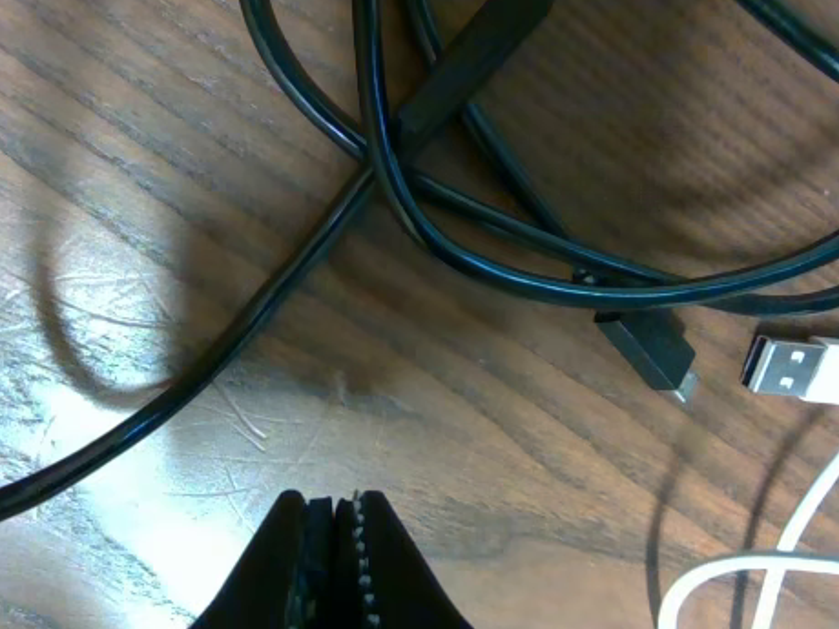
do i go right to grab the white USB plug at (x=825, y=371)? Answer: yes
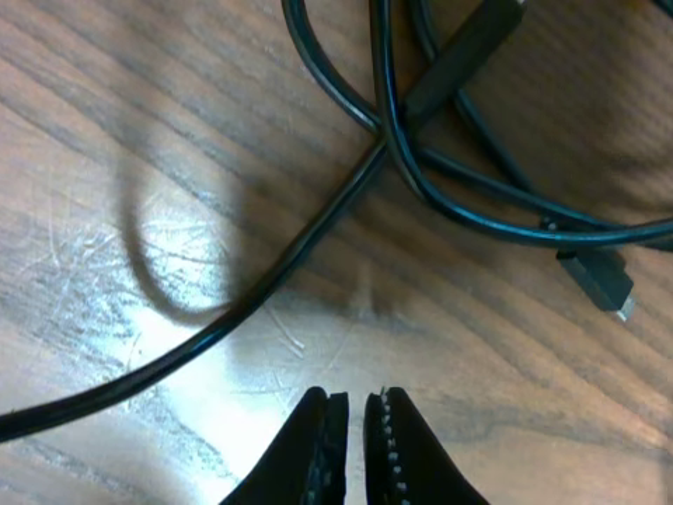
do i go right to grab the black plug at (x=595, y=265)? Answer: yes
